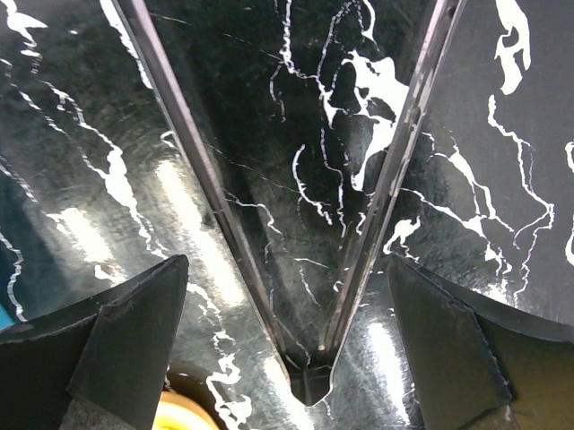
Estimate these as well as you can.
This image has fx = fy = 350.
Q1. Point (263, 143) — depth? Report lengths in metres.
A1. 0.155 m

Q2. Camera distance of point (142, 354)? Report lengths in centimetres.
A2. 10.4 cm

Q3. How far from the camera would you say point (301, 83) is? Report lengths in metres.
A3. 0.146 m

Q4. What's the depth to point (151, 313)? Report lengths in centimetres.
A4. 11.1 cm

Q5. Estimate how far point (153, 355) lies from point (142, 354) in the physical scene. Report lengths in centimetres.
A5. 0.9 cm

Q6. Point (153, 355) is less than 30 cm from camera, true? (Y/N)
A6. Y

